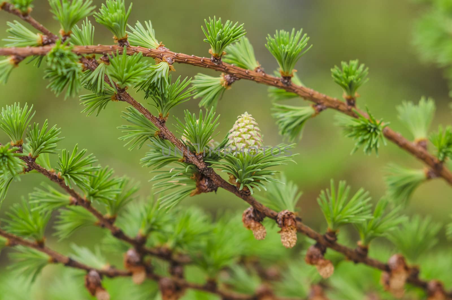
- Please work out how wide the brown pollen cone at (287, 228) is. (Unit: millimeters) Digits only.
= 6
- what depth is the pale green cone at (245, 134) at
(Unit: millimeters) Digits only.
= 182
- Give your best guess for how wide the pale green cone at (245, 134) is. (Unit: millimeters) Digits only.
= 12
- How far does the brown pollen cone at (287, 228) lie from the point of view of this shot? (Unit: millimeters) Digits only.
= 191
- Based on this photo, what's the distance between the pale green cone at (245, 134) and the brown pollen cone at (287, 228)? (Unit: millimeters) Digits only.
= 37
